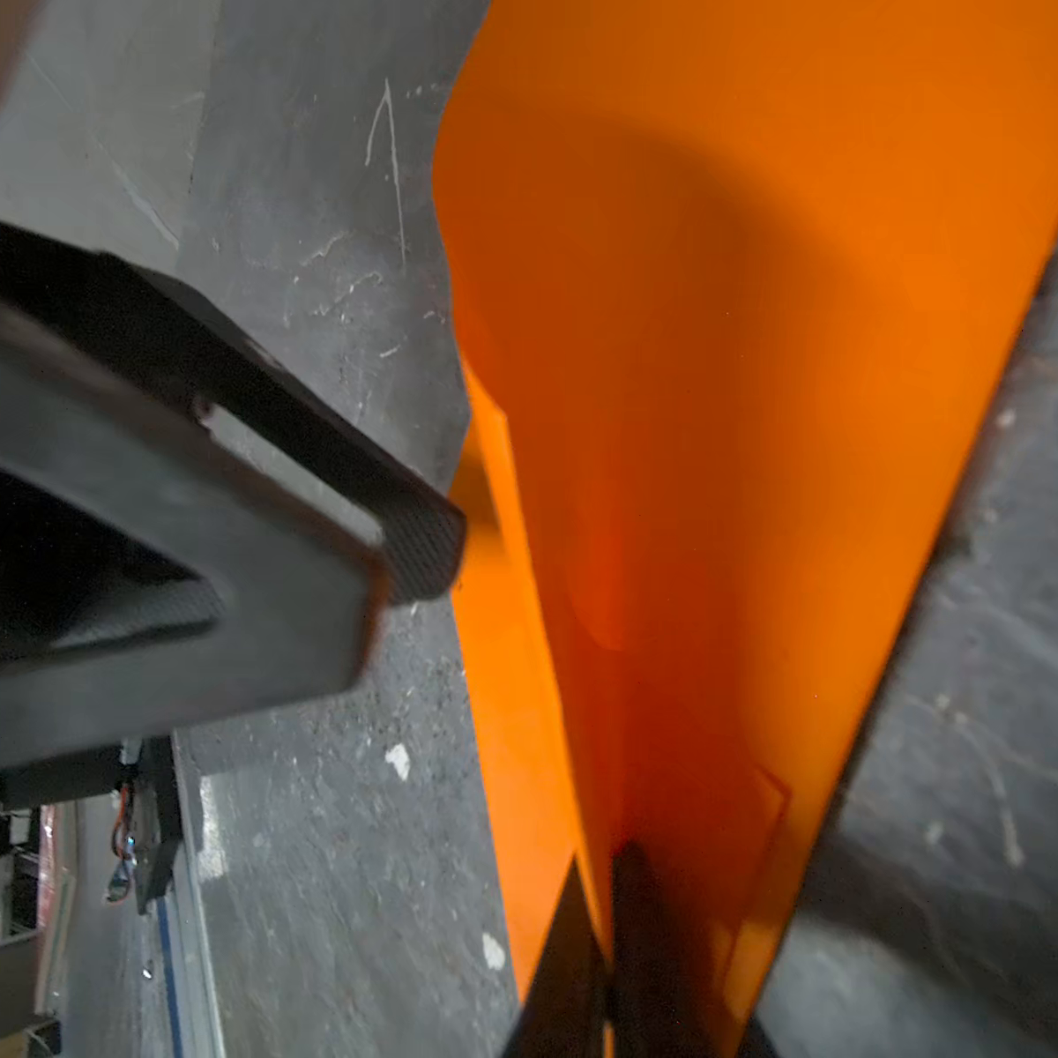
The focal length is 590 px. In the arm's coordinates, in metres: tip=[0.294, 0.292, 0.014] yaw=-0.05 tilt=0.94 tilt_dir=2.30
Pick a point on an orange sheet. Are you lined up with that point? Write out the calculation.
Orange sheet: at (752, 200)
Spot straight below the gripper: (629, 859)
Error right in the image ≈ 0.034 m
Error up in the image ≈ 0.090 m
Image right, in the arm's axes = (cos(yaw), sin(yaw)) = (cos(-0.05), sin(-0.05)) = (0.999, -0.050)
Image up, in the arm's axes = (-sin(yaw), cos(yaw)) = (0.050, 0.999)
Move = error right * image right + error up * image up = 0.034 * (0.999, -0.050) + 0.090 * (0.050, 0.999) = (0.038, 0.088) m
New position = tip + move = (0.294, 0.292) + (0.038, 0.088) = (0.332, 0.380) m
Distance to move = sqrt(0.038^2 + 0.088^2) = 0.096 m
Lined up (within 0.02 m)? 0.096 >= 0.02, so no
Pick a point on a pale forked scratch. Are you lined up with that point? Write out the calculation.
Pale forked scratch: at (388, 78)
Spot straight below the gripper: (629, 859)
Error right in the image ≈ -0.097 m
Error up in the image ≈ 0.196 m
Image right, in the arm's axes = (cos(yaw), sin(yaw)) = (cos(-0.05), sin(-0.05)) = (0.999, -0.050)
Image up, in the arm's axes = (-sin(yaw), cos(yaw)) = (0.050, 0.999)
Move = error right * image right + error up * image up = -0.097 * (0.999, -0.050) + 0.196 * (0.050, 0.999) = (-0.087, 0.201) m
New position = tip + move = (0.294, 0.292) + (-0.087, 0.201) = (0.207, 0.493) m
Distance to move = sqrt((-0.087)^2 + 0.201^2) = 0.219 m
Lined up (within 0.02 m)? 0.219 >= 0.02, so no
